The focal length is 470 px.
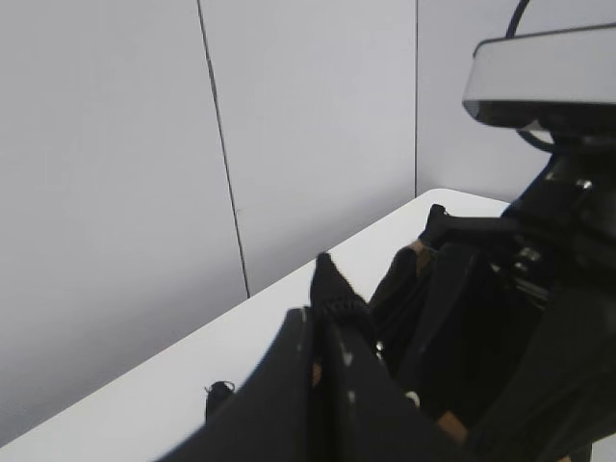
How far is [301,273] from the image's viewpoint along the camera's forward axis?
2.074ft

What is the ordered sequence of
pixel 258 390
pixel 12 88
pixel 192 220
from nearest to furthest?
pixel 258 390 → pixel 12 88 → pixel 192 220

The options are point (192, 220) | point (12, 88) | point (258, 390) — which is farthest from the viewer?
point (192, 220)

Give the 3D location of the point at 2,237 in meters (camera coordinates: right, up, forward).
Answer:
(-0.293, -0.018, 0.453)

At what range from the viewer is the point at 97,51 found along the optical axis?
472 mm

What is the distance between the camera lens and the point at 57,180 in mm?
475

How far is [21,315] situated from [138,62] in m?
0.285

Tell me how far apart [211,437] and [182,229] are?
1.781 feet

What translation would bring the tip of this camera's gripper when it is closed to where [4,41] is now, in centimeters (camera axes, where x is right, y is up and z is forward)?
(-27.1, 18.7, 29.6)

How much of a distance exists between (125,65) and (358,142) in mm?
396

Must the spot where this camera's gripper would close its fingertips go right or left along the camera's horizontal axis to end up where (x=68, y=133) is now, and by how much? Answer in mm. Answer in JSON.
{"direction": "left", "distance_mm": 242}

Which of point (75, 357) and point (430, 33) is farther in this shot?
point (430, 33)

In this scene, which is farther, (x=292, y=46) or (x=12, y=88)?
(x=292, y=46)

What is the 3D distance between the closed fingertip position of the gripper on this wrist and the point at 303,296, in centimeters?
47.0

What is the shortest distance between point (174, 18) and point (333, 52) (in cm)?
25.2

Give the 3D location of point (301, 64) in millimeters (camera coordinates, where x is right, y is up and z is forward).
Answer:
(-13, 212, 656)

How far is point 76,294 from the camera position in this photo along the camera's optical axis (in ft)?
1.697

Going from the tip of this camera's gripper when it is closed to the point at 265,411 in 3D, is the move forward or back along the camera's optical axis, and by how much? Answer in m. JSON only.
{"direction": "back", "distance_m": 0.046}

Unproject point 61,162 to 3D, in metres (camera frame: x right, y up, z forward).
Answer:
(-0.248, 0.055, 0.473)

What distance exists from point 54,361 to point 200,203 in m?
0.237

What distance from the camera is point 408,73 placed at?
2.700 feet

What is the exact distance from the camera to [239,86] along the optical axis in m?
0.594

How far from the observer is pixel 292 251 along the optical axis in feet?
2.414

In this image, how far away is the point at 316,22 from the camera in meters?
0.656

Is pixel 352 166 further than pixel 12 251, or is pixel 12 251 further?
pixel 352 166

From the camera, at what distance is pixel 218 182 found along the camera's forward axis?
0.609 metres

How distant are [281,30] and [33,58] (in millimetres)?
300
